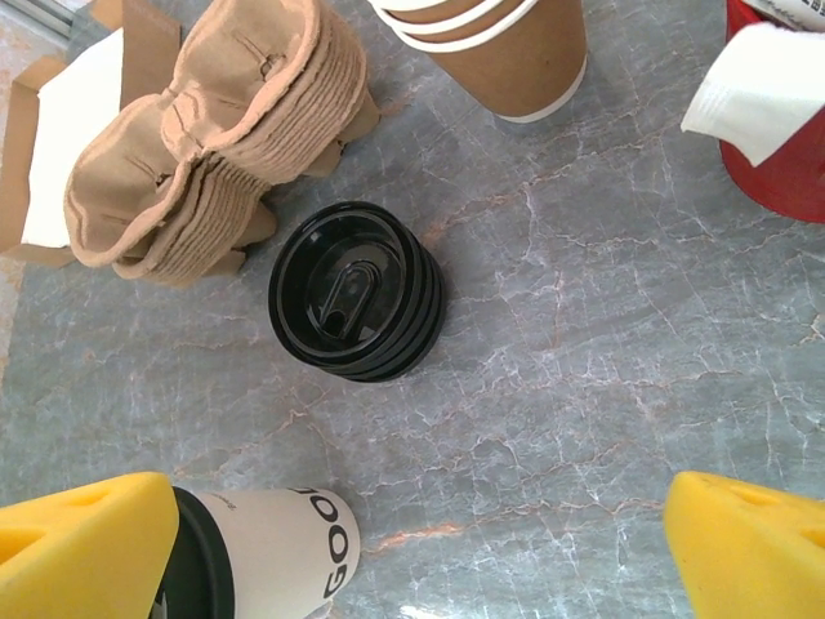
Estimate the distance from the camera to the red cup. Answer in mm. Use a full sentence.

Measured from the camera, the red cup is 190 mm away.

From the wrist camera's point of view, how high or low is the red cup relative to the gripper's aim (mm)? Use a full sentence.

In the wrist view, the vertical jog that puts the tool tip in line with the red cup is 31 mm up.

Which side of the fingers is the red cup on, and how far over (mm)? Use a full sentence.

The left-right offset of the red cup with respect to the end effector is 140 mm right.

